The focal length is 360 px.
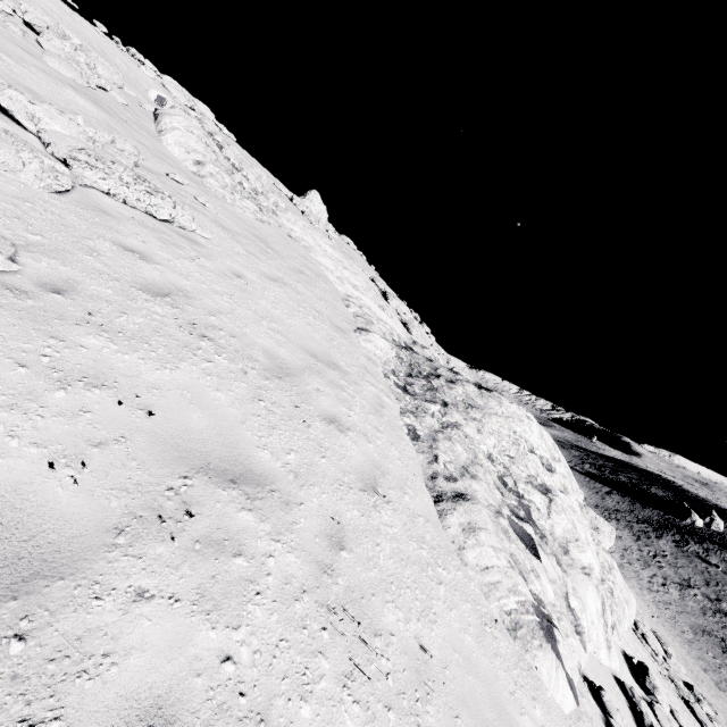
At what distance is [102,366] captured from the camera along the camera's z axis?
371 centimetres

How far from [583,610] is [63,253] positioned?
37.0 ft

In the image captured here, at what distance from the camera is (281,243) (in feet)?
43.3

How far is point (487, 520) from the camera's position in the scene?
665 centimetres

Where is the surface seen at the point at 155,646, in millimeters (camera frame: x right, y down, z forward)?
(-1309, 1780, 2283)

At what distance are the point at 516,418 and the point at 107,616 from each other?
1064 centimetres

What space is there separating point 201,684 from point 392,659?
6.36 ft

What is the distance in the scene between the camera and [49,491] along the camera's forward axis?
8.41ft

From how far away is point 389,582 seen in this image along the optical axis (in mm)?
4207

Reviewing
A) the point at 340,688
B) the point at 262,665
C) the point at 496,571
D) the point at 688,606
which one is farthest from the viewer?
the point at 688,606

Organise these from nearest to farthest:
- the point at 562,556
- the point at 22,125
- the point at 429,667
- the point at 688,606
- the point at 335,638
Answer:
1. the point at 335,638
2. the point at 429,667
3. the point at 22,125
4. the point at 562,556
5. the point at 688,606

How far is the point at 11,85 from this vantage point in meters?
7.52

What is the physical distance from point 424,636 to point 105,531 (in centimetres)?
340

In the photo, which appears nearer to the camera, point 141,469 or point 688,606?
point 141,469

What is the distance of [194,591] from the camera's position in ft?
8.76

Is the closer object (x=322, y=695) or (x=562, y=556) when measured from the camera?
(x=322, y=695)

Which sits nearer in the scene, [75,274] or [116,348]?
[116,348]

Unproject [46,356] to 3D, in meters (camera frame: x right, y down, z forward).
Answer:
(-2.95, -0.07, 3.38)

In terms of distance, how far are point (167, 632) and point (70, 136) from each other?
868 centimetres

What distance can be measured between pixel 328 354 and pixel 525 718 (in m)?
6.38

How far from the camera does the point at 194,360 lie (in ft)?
15.6

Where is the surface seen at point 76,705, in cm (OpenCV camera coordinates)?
(-150, 179, 190)

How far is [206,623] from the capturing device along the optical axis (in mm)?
2570
